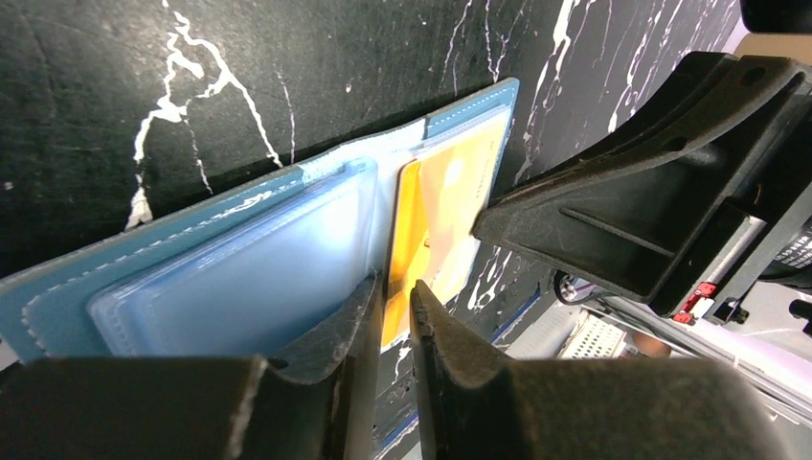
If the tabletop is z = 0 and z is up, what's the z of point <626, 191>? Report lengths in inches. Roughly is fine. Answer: About 2in
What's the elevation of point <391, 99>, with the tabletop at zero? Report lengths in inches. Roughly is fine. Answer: About 0in
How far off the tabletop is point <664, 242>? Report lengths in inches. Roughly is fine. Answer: About 3in
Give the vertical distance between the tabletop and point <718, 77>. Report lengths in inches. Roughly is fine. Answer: About 2in
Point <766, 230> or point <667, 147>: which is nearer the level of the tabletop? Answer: Point <667, 147>
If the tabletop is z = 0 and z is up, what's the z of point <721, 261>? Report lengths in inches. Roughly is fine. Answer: About 4in
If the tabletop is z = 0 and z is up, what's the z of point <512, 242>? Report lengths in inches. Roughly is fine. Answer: About 1in
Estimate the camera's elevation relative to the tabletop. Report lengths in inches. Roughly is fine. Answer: About 3in
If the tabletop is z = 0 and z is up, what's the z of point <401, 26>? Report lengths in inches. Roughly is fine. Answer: About 0in
